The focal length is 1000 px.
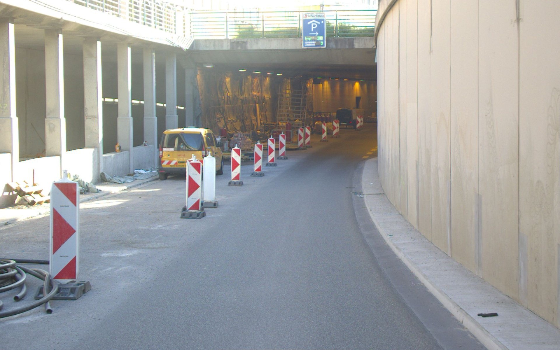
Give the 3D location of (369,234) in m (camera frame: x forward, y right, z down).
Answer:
(18.00, 1.64, 1.14)

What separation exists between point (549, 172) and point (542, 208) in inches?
17.2

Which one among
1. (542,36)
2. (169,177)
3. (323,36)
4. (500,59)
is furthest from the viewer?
(323,36)

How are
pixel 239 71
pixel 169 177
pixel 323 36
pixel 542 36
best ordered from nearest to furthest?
pixel 542 36
pixel 169 177
pixel 323 36
pixel 239 71

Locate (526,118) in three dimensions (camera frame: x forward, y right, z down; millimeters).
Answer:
(9177, 2279, -483)

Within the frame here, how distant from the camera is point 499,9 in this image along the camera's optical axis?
10.3m

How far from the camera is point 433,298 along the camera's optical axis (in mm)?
10581

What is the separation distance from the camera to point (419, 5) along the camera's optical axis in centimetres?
1824

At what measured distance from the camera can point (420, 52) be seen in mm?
18057

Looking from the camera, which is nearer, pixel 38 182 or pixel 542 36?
pixel 542 36

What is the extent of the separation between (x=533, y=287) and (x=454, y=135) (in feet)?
15.6

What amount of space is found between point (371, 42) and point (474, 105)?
33212mm

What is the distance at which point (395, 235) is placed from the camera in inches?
666

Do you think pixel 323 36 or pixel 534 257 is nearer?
pixel 534 257

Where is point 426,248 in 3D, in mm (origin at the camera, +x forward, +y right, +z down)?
(14669, 2180, 1125)

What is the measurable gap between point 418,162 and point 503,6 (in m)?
8.64

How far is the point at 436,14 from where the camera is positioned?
15.4 m

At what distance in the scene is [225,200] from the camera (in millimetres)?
24190

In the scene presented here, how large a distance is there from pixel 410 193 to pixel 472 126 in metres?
9.14

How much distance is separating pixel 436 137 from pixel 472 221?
362cm

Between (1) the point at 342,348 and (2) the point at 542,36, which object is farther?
(2) the point at 542,36

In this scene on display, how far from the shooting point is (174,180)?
33.4m

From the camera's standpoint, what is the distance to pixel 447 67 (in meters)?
14.3
